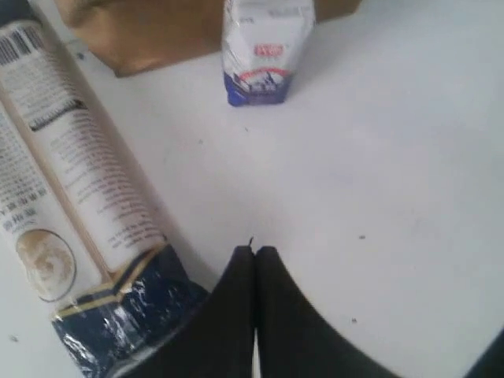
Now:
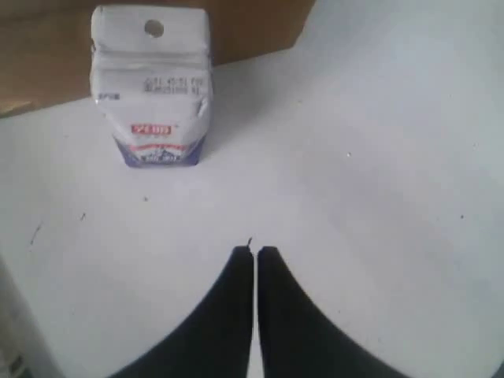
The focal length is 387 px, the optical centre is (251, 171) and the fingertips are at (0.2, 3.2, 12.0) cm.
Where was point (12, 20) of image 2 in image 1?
out of view
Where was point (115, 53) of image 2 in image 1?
out of view
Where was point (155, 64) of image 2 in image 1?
out of view
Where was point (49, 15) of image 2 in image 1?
out of view
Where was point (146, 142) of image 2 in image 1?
[259, 67]
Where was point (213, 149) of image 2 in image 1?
[297, 90]
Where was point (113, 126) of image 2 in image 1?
[234, 56]
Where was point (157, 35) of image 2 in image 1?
out of view
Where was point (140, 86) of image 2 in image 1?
[266, 10]
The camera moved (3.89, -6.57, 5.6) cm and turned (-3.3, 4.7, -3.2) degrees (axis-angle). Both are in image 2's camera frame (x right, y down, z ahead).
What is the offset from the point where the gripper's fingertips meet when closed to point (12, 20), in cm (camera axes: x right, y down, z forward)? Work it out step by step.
In image 1: out of view, so can't triangulate
Depth by eye ≈ 16.4 cm
Right of the camera ≈ -10.0 cm
Down from the camera ≈ -6.3 cm
From the fingertips = (right, down, depth) - fingertips = (-10.0, -6.3, 16.4) - (0.2, 3.2, 12.0) = (-10.2, -9.5, 4.4) cm
Between the fingers? no
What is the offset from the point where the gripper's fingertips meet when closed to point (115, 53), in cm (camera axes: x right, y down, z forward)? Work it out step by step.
In image 1: out of view, so can't triangulate
Depth by eye ≈ 15.2 cm
Right of the camera = (x - centre x) * depth / focal length = (115 - 251) * 15.2 / 387 = -5.3 cm
Down from the camera = (y - centre y) * depth / focal length = (53 - 171) * 15.2 / 387 = -4.6 cm
From the fingertips = (right, down, depth) - fingertips = (-5.3, -4.6, 15.2) - (0.2, 3.2, 12.0) = (-5.5, -7.8, 3.2) cm
Between the fingers? no
